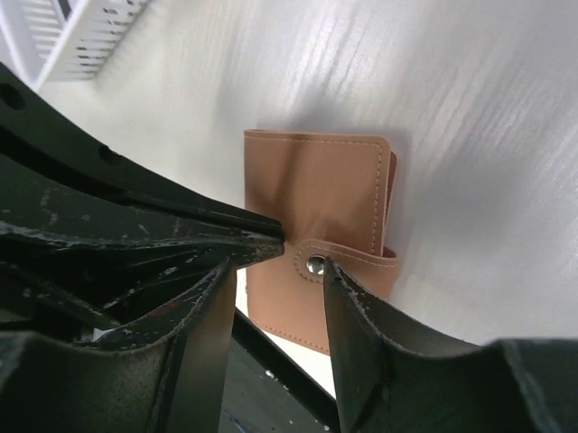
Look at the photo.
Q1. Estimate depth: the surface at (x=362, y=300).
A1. Roughly 98 millimeters.

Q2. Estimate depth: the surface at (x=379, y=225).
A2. Roughly 138 millimeters.

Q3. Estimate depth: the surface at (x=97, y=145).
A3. Roughly 121 millimeters.

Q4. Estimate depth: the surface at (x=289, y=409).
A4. Roughly 221 millimeters.

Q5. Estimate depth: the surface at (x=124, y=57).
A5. Roughly 239 millimeters.

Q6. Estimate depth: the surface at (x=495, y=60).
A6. Roughly 117 millimeters.

